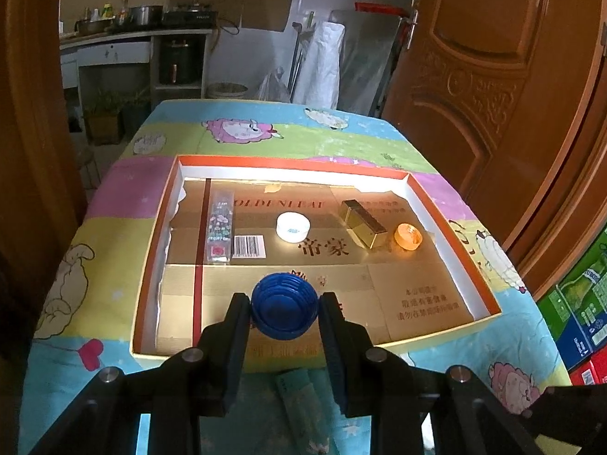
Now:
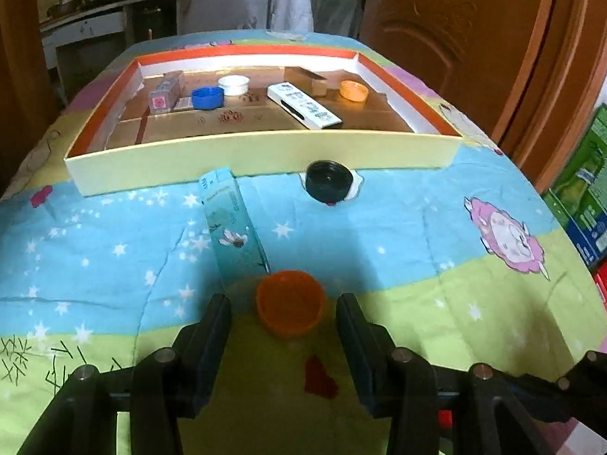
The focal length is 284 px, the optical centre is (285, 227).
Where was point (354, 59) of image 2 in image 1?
[404, 180]
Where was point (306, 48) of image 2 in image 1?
[360, 166]
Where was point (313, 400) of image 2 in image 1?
out of view
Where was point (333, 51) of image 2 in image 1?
[385, 171]
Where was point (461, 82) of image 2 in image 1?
[487, 175]
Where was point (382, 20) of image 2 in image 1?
[413, 92]
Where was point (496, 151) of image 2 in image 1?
[520, 288]
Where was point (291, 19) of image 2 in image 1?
[318, 74]
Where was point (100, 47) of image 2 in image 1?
[123, 73]
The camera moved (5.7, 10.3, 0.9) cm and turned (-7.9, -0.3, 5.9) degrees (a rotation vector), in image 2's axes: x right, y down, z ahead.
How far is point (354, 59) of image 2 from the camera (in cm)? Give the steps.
In image 1: (404, 180)
Lens distortion: too large to triangulate
Depth ≈ 33.3 cm
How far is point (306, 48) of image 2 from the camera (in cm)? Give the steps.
In image 1: (360, 166)
Lens distortion: too large to triangulate
Depth ≈ 31.5 cm
